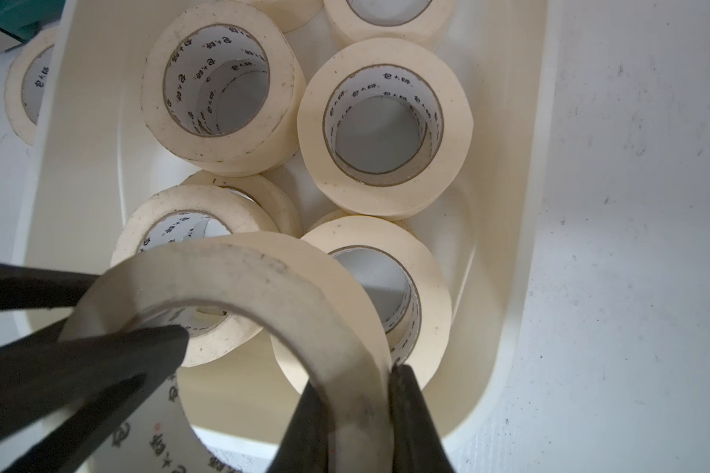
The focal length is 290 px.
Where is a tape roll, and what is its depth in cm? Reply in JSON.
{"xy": [223, 80], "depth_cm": 26.5}
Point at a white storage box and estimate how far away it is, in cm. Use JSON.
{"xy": [103, 168], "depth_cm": 24.2}
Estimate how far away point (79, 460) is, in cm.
7.9
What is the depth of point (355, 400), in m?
0.07
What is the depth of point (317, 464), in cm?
6.4
